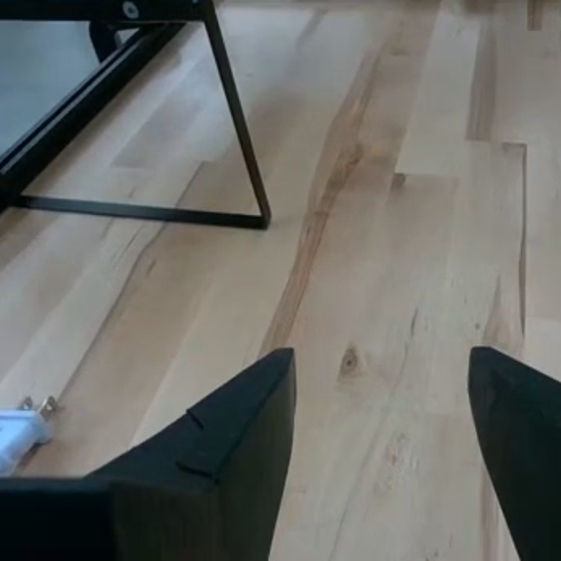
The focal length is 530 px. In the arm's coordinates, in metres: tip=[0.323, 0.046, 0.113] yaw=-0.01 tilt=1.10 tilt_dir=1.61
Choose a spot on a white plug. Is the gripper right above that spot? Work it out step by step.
White plug: pixel (21, 430)
Spot straight below the gripper: (397, 547)
Offset right in the picture ≈ -0.165 m
Offset up in the picture ≈ 0.047 m
Picture right, in the arm's axes = (cos(yaw), sin(yaw)) = (cos(-0.01), sin(-0.01)) = (1.000, -0.010)
Picture up, in the arm's axes = (-sin(yaw), cos(yaw)) = (0.010, 1.000)
Move = offset right · picture right + offset up · picture up = -0.165 · (1.000, -0.010) + 0.047 · (0.010, 1.000) = (-0.165, 0.049) m
Goal = tip + move = (0.323, 0.046) + (-0.165, 0.049) = (0.158, 0.095) m
Length of the move = √((-0.165)² + 0.049²) = 0.172 m
Lined up (within 0.02 m)? 0.172 ≥ 0.02, so no
